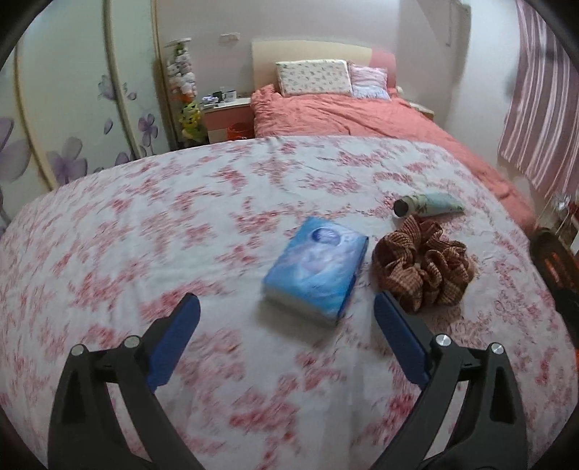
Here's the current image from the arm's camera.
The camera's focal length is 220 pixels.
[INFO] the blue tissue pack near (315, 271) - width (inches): 2
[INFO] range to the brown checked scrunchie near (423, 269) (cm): 13
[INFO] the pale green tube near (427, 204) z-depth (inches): 7
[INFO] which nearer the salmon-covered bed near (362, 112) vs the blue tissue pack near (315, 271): blue tissue pack
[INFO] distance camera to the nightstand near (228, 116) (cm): 162
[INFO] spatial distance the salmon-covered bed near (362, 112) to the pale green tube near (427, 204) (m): 1.47
